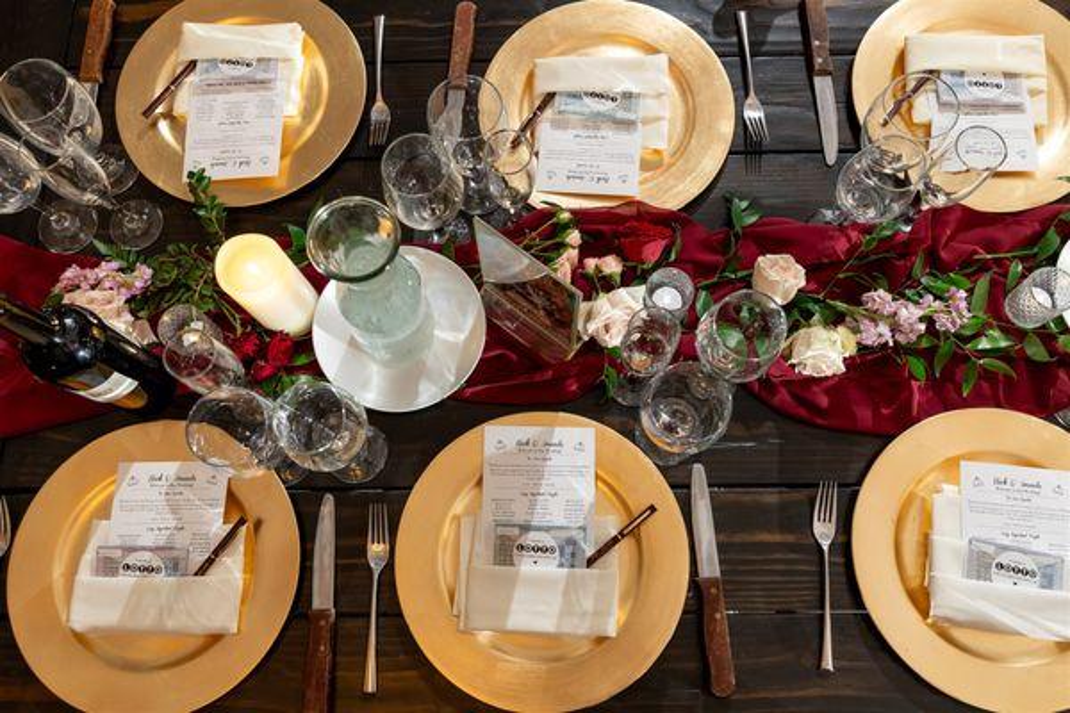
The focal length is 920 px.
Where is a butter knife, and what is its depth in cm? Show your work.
Position in the image: (710, 589)
Edges: (696, 464), (724, 696)
Apparent size = √((724 − 696)² + (696 − 464)²) = 234 px
True size ≈ 22.6 cm
Distance from the camera = focal length × true size ÷ apparent size = 920 × 22.6 ÷ 234 = 88.9 cm
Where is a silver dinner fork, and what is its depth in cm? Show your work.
Position in the image: (377, 567)
Edges: (368, 692), (380, 503)
Apparent size = √((380 − 368)² + (692 − 503)²) = 189 px
True size ≈ 19.0 cm
Distance from the camera = focal length × true size ÷ apparent size = 920 × 19.0 ÷ 189 = 92.5 cm
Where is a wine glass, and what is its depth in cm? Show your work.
Position in the image: (468, 132)
Edges: (460, 77), (478, 214)
Apparent size = √((478 − 460)² + (214 − 77)²) = 138 px
True size ≈ 15.6 cm
Distance from the camera = focal length × true size ÷ apparent size = 920 × 15.6 ÷ 138 = 104.0 cm
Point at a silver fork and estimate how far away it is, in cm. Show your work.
Position in the image: (824, 542)
Edges: (824, 482), (826, 669)
Apparent size = √((826 − 824)² + (669 − 482)²) = 187 px
True size ≈ 18.8 cm
Distance from the camera = focal length × true size ÷ apparent size = 920 × 18.8 ÷ 187 = 92.5 cm
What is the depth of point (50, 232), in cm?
105.3
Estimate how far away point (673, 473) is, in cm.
94.0
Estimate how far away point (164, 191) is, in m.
1.05
